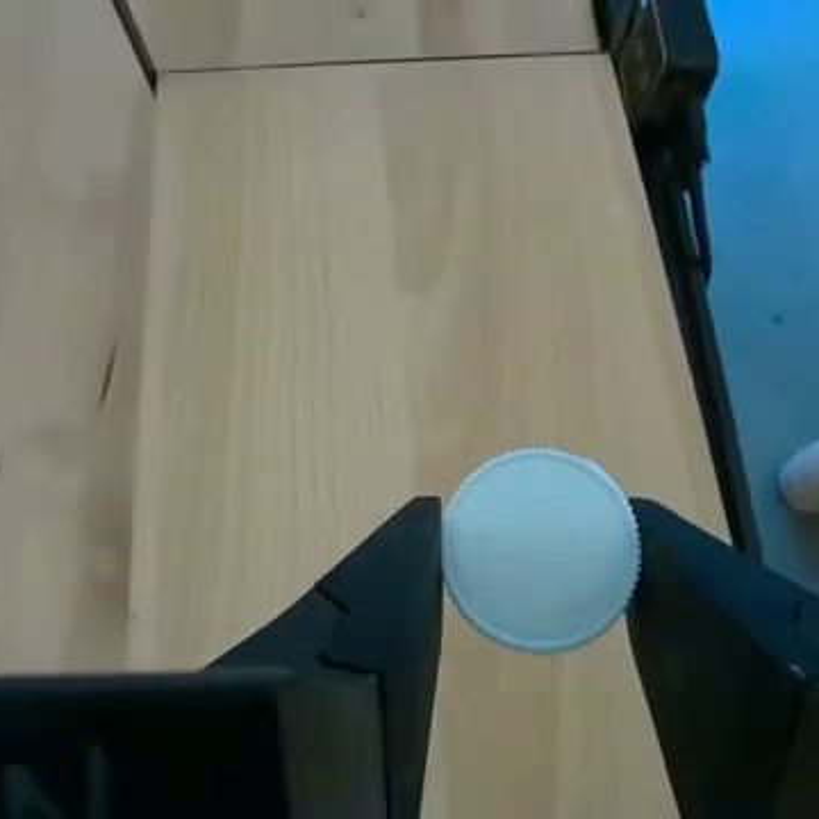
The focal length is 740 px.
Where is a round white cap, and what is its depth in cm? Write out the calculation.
Position in the image: (542, 544)
Opposite edges: (540, 451), (540, 651)
Size in pixels = 651 − 451 = 200 px
True size ≈ 2.6 cm
Depth = focal length × true size / size in pixels = 740 × 2.6 / 200 = 9.6 cm
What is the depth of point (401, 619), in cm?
7.1
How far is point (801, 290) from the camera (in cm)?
136.5
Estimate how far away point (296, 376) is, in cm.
26.3
